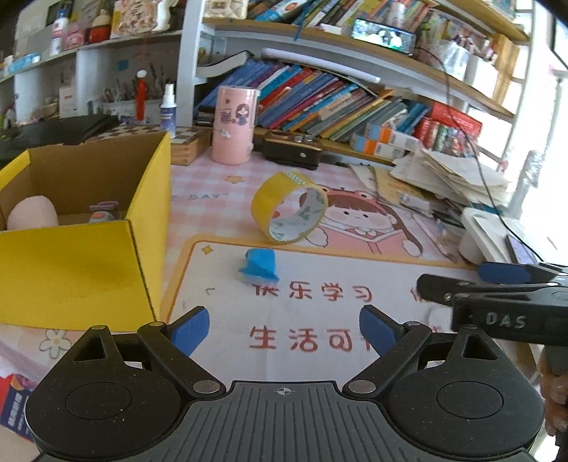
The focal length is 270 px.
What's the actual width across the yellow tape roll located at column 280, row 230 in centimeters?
8.4
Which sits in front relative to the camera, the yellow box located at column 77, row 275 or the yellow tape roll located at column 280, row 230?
yellow box
